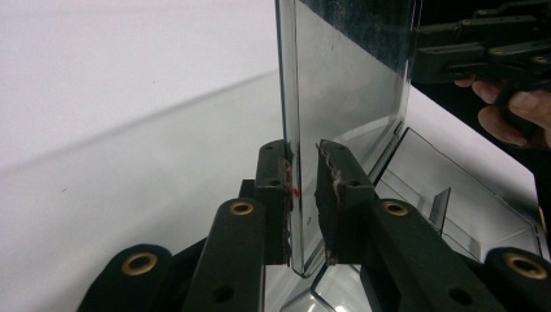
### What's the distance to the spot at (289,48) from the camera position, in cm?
About 8.0 cm from the camera.

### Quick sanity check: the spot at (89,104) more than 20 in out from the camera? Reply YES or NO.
NO.

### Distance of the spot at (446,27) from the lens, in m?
That's 0.213 m.

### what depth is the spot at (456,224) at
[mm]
Maybe 245 mm.

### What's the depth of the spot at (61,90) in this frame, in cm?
I'd say 17.7 cm.

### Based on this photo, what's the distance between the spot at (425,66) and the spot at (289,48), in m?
roughly 0.158 m

